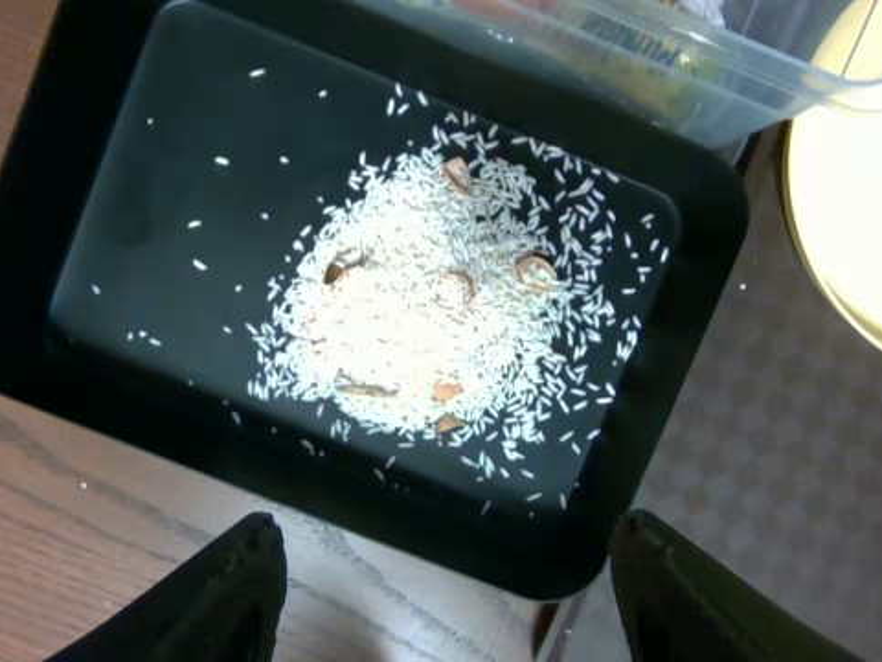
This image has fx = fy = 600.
Operator: Find: distance between gripper tips and the shallow black rectangular tray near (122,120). Give it in m. Just the number.
Robot: 0.249
